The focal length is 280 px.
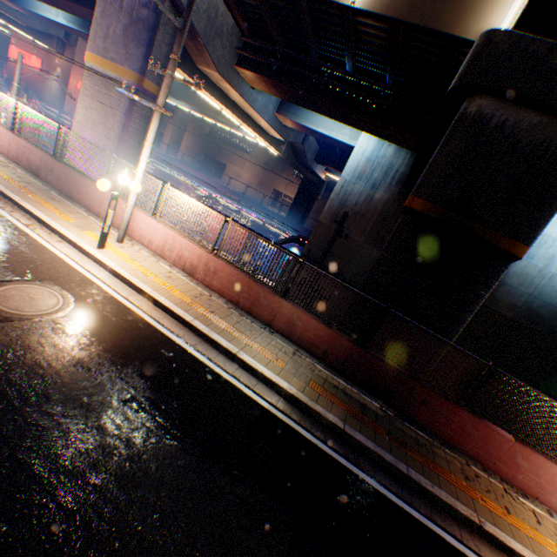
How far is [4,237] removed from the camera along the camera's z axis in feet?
22.3

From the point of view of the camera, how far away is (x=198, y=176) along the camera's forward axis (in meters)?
34.7

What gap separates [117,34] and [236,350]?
1273cm

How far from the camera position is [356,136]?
55.6 feet

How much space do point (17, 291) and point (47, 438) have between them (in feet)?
11.1

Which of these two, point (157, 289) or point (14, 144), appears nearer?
point (157, 289)

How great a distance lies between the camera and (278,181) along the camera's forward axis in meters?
52.4

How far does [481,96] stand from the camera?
7059 mm

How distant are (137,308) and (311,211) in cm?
3631

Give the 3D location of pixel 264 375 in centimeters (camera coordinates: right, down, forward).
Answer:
(-32, 215, 616)

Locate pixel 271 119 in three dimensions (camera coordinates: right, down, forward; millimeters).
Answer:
(-433, -10542, 18484)

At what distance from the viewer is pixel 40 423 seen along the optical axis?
354 cm

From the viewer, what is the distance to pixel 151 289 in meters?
7.23

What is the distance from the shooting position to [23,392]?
3.78m

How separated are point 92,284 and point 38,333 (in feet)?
6.97

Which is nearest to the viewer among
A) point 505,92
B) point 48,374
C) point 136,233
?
point 48,374

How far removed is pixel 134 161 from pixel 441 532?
15.0m

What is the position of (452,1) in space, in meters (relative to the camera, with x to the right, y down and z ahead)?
(4.73, -7.55, 7.59)

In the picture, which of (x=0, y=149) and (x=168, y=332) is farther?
(x=0, y=149)

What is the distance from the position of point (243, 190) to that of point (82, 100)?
4465 cm

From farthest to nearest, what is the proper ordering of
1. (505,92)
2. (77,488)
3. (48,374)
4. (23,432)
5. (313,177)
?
1. (313,177)
2. (505,92)
3. (48,374)
4. (23,432)
5. (77,488)

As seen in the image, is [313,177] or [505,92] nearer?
[505,92]

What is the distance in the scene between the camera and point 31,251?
6.73m
